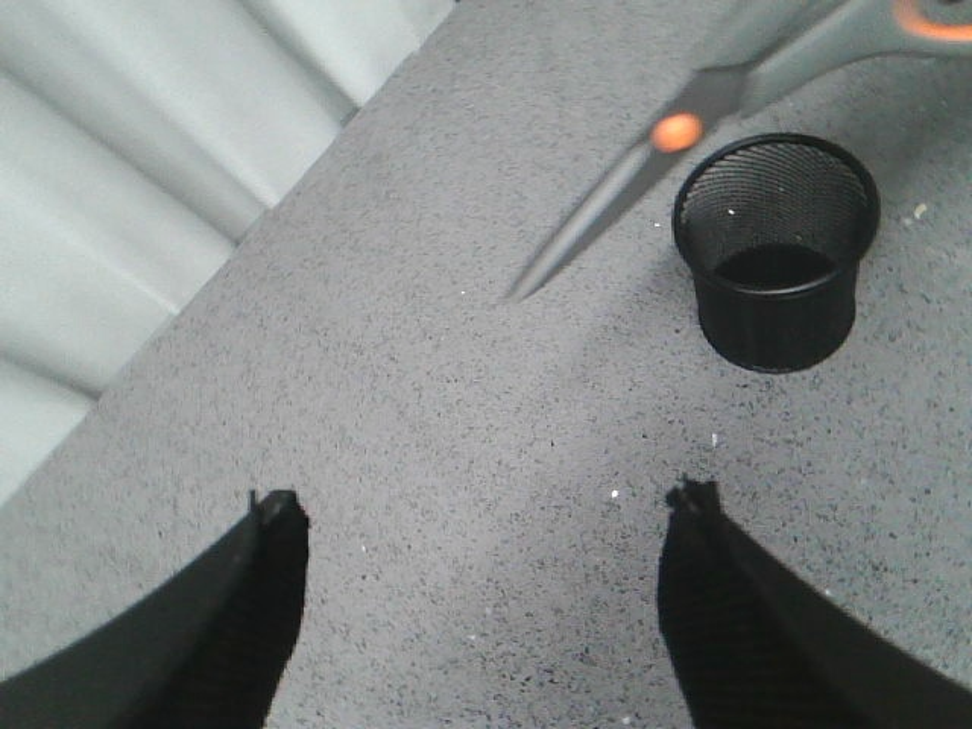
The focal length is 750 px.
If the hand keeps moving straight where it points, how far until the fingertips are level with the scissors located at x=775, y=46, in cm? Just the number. 12.0
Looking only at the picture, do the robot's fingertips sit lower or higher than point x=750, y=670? higher
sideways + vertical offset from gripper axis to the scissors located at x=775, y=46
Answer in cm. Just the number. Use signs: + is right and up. [+8.0, +7.3]
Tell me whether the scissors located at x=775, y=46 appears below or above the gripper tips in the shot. above
